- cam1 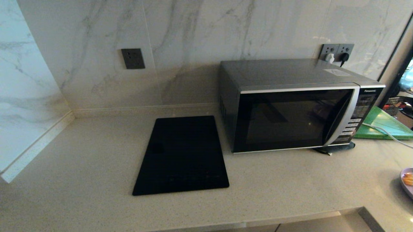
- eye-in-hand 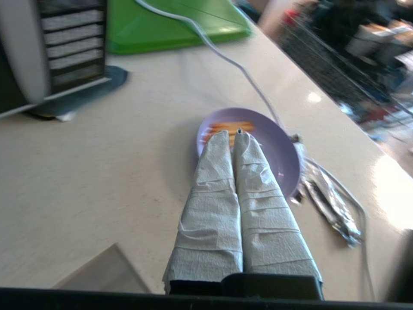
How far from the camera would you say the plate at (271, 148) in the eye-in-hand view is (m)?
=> 0.538
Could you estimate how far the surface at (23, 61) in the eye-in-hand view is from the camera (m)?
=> 0.308
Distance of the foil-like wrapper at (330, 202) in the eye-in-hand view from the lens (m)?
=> 0.527
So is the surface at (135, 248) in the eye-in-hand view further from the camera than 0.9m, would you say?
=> no
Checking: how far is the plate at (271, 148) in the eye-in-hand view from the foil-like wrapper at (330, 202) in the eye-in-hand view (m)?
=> 0.150
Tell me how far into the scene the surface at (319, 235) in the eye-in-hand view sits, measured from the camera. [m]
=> 0.489
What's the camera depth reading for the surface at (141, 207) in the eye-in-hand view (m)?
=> 0.392
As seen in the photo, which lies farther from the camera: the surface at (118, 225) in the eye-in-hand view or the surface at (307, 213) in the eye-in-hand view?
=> surface at (307, 213) in the eye-in-hand view
